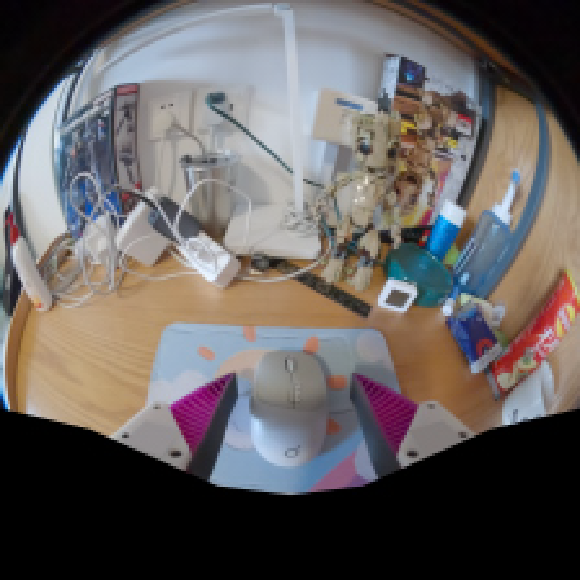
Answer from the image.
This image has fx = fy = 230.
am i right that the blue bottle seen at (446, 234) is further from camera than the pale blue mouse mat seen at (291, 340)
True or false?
true
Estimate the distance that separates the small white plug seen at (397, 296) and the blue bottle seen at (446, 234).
17.1 centimeters
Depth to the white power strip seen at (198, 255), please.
27.1 centimeters
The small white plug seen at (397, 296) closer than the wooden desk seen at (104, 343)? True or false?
false
